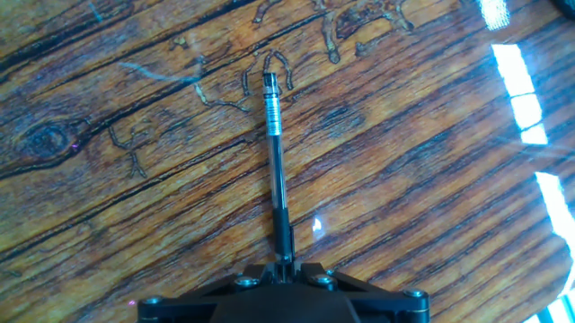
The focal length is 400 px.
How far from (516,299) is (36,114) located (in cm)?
34.3

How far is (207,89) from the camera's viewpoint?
246 mm

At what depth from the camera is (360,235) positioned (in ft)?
0.899

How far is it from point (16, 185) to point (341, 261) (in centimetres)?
20.5

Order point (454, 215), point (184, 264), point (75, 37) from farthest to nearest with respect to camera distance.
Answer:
point (454, 215), point (184, 264), point (75, 37)

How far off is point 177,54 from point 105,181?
0.088 m

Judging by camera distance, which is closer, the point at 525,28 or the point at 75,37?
the point at 75,37

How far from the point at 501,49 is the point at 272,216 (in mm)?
187

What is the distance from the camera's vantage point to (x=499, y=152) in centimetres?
28.0

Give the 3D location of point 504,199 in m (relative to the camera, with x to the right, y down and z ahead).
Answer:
(0.150, 0.029, 0.285)

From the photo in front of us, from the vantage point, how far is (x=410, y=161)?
0.891ft

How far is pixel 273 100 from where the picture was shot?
0.801ft

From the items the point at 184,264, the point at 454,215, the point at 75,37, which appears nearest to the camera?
the point at 75,37

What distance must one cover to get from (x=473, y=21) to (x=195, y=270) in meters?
0.240

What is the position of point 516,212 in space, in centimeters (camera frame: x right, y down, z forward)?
(15.9, 3.8, 28.8)

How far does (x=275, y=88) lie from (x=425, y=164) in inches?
4.48

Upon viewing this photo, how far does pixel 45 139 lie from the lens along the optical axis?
0.778 feet

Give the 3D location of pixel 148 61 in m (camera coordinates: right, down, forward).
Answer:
(-0.083, -0.057, 0.239)

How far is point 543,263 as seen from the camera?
0.975 feet

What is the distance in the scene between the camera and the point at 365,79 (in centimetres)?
25.9

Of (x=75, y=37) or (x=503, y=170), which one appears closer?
(x=75, y=37)

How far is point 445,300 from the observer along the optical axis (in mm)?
290

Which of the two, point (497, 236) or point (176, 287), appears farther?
point (497, 236)
